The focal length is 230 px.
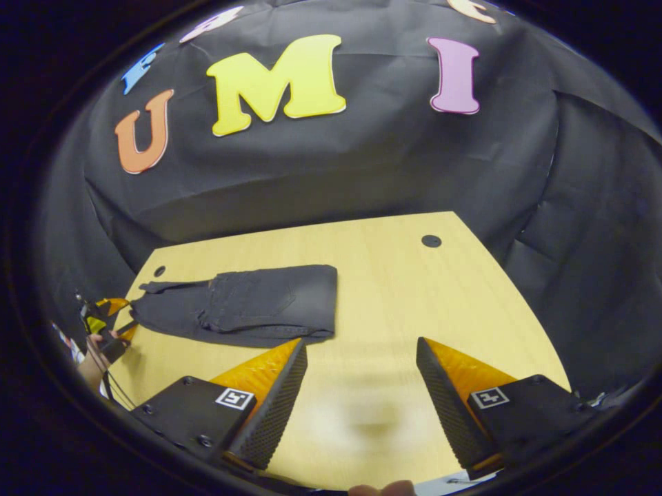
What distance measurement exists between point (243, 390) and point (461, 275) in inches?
19.65

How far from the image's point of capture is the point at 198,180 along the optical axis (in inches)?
22.49

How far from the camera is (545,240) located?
0.582m

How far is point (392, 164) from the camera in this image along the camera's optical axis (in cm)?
55.5

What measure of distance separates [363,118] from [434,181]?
29.6cm

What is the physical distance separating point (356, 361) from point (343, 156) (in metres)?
0.539

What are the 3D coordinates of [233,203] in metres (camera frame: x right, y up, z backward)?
(-0.306, 0.155, -0.630)

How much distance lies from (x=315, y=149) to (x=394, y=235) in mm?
346

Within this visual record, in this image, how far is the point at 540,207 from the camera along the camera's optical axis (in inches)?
22.26

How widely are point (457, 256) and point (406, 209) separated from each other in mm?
244

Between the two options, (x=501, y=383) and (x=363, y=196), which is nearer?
(x=501, y=383)

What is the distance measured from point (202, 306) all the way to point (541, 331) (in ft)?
2.440

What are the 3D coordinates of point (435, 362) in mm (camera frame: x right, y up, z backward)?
(56, -74, -98)

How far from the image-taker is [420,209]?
65.3 centimetres

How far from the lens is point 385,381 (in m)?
0.294

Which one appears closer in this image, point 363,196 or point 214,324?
point 214,324

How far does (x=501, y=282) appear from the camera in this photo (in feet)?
1.306

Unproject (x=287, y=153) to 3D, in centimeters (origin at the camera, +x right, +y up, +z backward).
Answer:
(-12.4, 28.4, -53.4)

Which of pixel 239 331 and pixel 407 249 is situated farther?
pixel 407 249

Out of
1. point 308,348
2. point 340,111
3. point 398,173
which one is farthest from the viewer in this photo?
point 398,173

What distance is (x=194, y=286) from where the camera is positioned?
497 mm

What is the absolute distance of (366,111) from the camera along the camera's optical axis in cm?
45.3

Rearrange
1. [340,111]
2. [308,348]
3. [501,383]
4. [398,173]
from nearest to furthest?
[501,383]
[308,348]
[340,111]
[398,173]
